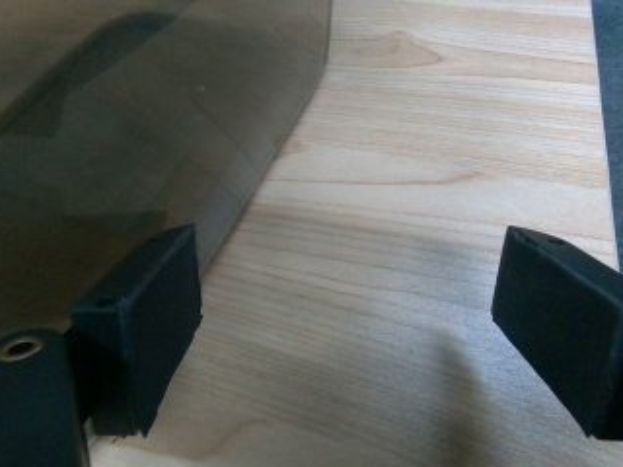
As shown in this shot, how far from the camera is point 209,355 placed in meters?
0.120

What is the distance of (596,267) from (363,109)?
11.2 centimetres

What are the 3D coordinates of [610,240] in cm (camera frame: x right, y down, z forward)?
(9.3, 0.2, 13.2)

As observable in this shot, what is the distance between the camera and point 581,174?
5.74 inches

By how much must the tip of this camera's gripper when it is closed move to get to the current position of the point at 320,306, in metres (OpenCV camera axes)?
(-0.005, 0.015, 0.013)

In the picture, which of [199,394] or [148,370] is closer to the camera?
[148,370]

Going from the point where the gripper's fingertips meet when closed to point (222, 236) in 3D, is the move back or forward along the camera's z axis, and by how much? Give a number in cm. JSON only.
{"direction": "forward", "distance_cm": 2.5}

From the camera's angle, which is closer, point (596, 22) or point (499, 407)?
point (499, 407)

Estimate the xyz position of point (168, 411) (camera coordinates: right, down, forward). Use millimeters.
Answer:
(-38, 48, 112)

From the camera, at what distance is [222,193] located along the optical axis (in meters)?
0.117

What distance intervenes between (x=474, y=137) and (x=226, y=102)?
0.312 feet

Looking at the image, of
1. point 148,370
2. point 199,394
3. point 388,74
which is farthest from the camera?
point 388,74

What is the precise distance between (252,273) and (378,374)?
48mm

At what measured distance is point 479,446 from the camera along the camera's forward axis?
10.4 cm

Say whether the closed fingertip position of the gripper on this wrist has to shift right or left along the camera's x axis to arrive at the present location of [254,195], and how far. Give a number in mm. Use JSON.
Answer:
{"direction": "left", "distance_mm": 27}

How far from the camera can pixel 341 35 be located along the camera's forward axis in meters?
0.196

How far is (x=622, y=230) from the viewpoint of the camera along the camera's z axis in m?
0.858

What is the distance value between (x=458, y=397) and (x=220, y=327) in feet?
0.223

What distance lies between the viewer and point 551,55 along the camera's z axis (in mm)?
179

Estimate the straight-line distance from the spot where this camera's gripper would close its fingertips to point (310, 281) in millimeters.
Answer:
21

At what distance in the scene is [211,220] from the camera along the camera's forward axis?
116mm

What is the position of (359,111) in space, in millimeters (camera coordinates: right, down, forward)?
(19, -48, 168)

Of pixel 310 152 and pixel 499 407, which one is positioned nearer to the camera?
pixel 499 407

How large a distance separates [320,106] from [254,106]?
0.049 meters

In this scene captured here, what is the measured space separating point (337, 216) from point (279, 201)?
0.021 m

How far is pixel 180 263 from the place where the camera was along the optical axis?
8.3 cm

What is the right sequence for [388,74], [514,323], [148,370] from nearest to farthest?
[148,370] < [514,323] < [388,74]
